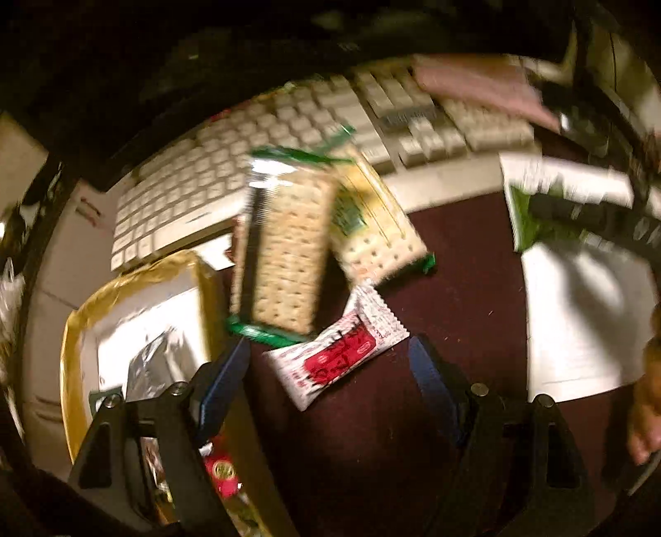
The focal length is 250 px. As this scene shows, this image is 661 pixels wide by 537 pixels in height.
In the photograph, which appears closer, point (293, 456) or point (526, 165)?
point (293, 456)

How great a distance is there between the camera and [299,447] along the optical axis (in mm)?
110

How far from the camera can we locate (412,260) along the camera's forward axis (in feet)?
0.387

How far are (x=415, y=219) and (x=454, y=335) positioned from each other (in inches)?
2.78

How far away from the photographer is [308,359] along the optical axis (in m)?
0.116

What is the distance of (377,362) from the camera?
4.69 inches

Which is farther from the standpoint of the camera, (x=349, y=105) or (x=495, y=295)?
(x=349, y=105)

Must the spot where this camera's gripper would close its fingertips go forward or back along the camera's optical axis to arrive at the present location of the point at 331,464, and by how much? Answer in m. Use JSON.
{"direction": "back", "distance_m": 0.028}

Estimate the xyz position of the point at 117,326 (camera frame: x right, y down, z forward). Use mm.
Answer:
(-181, 45, 164)

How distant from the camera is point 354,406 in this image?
0.113m

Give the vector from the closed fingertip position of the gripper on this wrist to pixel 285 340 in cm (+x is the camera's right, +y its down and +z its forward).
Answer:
(-2.0, -0.3, -1.1)

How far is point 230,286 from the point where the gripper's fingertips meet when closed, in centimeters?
6.9

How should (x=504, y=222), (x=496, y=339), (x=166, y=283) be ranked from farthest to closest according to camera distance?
(x=166, y=283) > (x=504, y=222) > (x=496, y=339)

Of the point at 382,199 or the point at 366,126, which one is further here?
the point at 366,126

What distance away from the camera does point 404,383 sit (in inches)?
4.41

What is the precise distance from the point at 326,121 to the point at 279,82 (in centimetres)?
8.5

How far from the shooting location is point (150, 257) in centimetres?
17.0

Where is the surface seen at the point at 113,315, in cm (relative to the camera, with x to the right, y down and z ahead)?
(-18.0, 3.5, 15.8)

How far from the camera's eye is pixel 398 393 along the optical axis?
111mm

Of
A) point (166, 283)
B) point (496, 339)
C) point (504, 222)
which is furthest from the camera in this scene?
point (166, 283)

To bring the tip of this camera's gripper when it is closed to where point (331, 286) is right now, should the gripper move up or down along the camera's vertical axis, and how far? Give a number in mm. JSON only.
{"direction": "up", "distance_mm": 28}

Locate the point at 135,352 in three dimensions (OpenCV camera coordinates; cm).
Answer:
(-15.1, 6.3, 15.4)

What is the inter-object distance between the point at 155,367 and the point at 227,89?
0.244m

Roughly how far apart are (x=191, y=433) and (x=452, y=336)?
119 millimetres

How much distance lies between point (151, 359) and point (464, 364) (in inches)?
7.94

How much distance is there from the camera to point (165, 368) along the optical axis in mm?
144

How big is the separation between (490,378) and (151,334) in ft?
0.726
